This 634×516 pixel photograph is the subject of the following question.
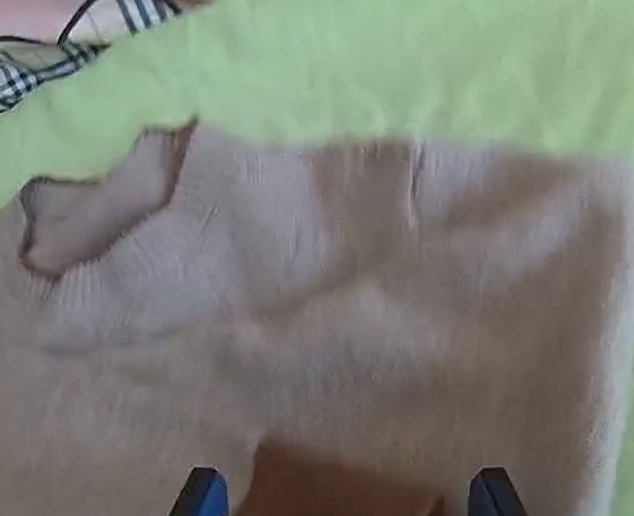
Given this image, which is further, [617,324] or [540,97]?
[540,97]

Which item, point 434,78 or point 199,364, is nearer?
point 199,364

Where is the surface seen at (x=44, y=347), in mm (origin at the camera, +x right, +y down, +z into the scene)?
(-132, 40, 265)

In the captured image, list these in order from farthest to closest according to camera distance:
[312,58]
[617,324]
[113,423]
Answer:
[312,58] > [113,423] > [617,324]

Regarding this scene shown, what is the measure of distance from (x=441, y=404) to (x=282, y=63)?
9.00 inches

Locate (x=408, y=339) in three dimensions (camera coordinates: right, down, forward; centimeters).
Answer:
(2.9, 2.6, 19.0)

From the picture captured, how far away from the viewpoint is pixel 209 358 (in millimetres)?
224

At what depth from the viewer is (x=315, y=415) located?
189 mm

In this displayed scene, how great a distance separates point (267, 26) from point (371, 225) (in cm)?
18.2

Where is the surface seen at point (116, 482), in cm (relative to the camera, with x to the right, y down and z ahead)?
(-7.6, 8.2, 20.3)

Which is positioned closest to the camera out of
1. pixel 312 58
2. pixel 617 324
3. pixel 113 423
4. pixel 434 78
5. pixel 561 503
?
pixel 561 503

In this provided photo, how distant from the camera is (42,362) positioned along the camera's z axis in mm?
257

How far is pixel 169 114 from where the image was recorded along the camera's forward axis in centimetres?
34.5

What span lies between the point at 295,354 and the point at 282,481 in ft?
0.188

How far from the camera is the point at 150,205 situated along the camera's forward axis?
11.21 inches

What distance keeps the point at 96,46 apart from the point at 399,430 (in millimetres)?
378

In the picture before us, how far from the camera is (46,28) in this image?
40.6 cm

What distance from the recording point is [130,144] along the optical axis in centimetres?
34.3

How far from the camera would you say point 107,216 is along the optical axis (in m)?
0.302

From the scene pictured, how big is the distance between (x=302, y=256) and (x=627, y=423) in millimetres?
139

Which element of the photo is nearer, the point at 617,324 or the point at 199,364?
the point at 617,324

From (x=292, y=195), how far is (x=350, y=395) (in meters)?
0.104

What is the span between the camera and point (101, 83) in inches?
15.54
